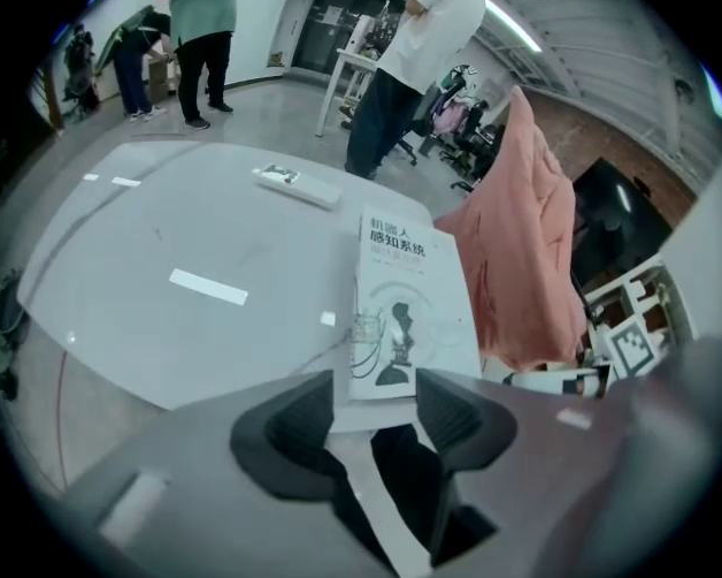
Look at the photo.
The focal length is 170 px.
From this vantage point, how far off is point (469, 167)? 234.7 cm.
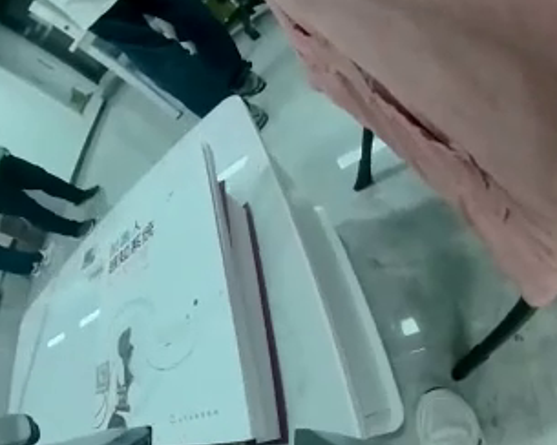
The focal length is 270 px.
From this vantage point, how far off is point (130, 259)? 35.6 cm.
